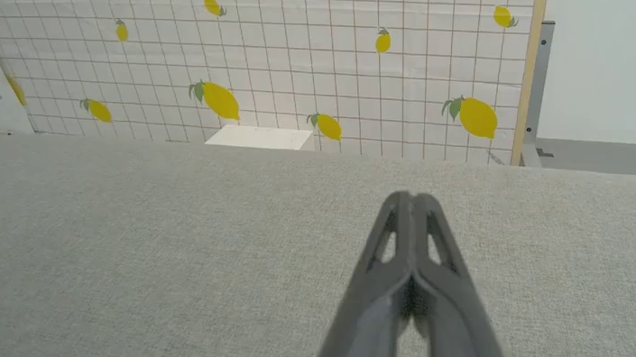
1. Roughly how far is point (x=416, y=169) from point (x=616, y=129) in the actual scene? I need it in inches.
About 32.6 in.
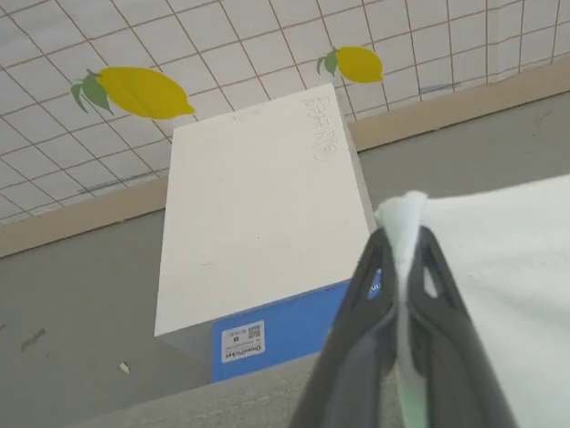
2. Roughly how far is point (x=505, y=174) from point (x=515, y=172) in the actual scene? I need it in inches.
About 0.6 in.
